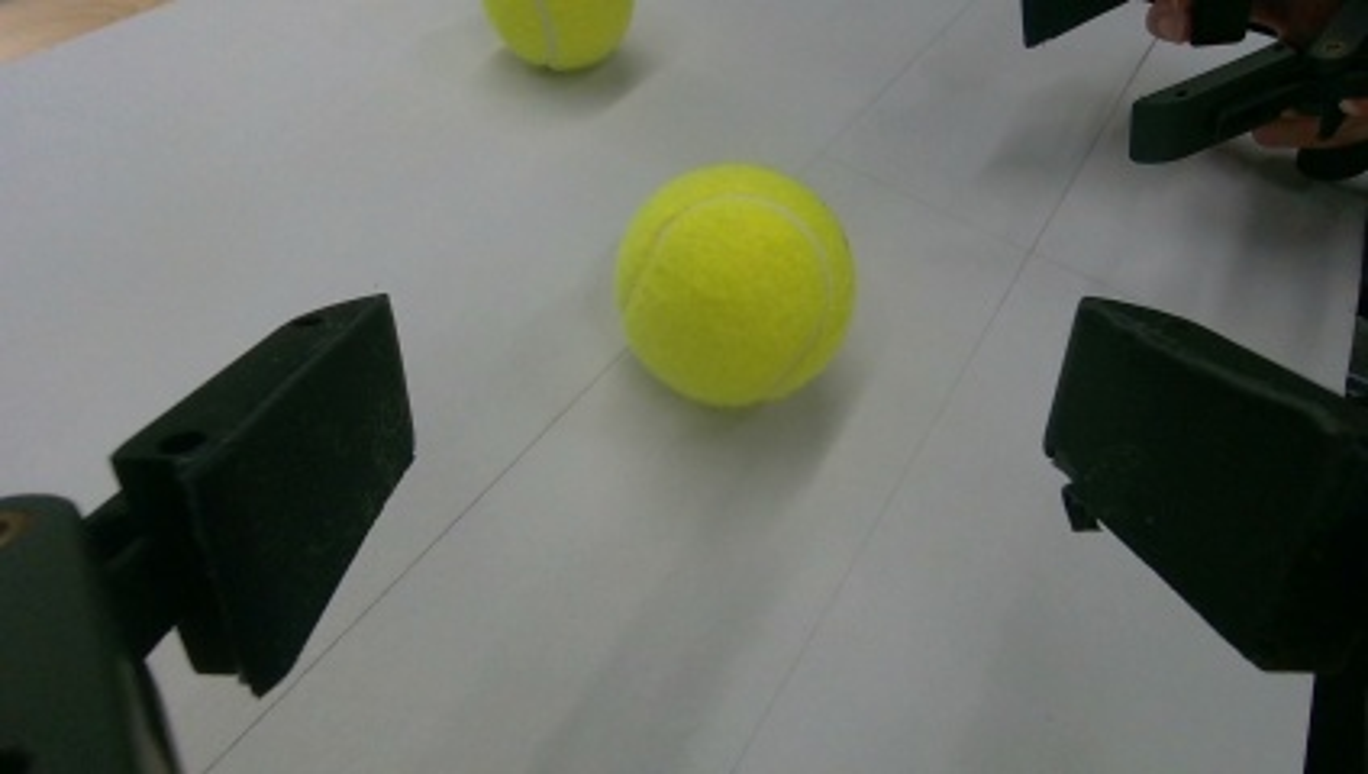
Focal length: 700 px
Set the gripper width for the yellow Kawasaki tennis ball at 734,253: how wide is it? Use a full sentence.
The yellow Kawasaki tennis ball at 734,253 has a width of 0.061 metres.

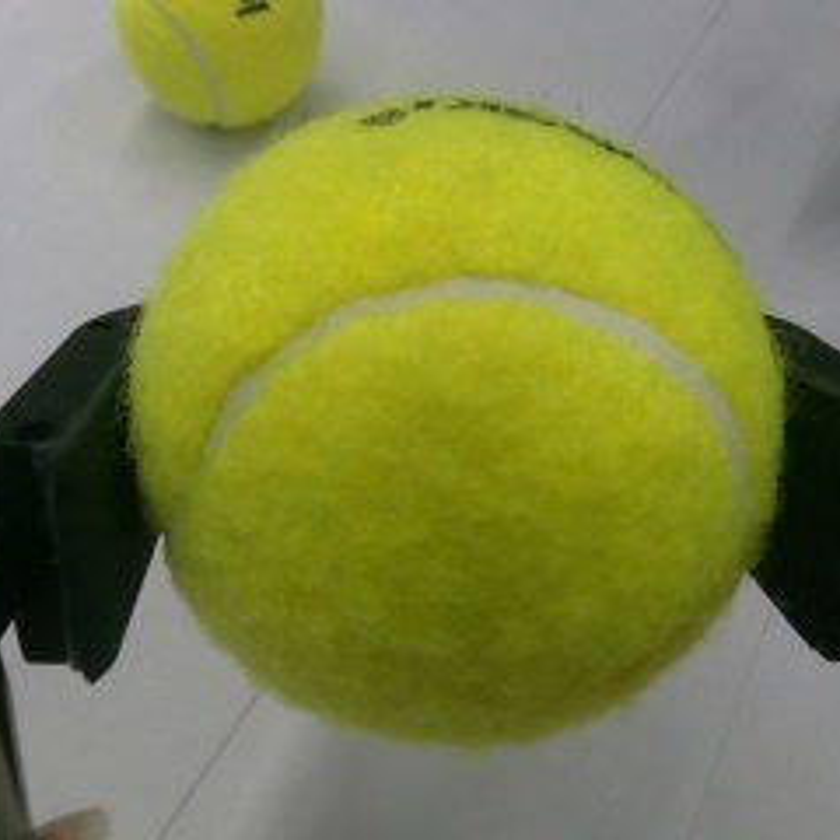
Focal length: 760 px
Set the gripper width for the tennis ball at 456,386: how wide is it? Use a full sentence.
The tennis ball at 456,386 has a width of 0.068 metres.

